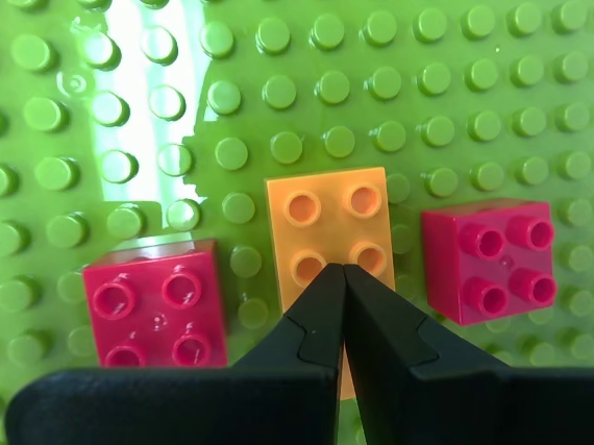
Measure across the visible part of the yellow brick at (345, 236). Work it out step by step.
Real size ≈ 3.2 cm
Edges: (274, 245), (389, 231)
Apparent size = √((389 - 274)² + (245 - 231)²) = 116 px
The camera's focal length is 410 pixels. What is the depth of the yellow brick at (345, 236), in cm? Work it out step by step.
Depth = focal length × real size / apparent size = 410 × 3.2 / 116 = 11.3 cm
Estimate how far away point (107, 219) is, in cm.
11.8
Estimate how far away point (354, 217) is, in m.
0.113
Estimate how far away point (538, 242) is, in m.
0.119
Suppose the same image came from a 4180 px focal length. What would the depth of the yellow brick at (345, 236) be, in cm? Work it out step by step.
Depth = focal length × real size / apparent size = 4180 × 3.2 / 116 = 115.3 cm
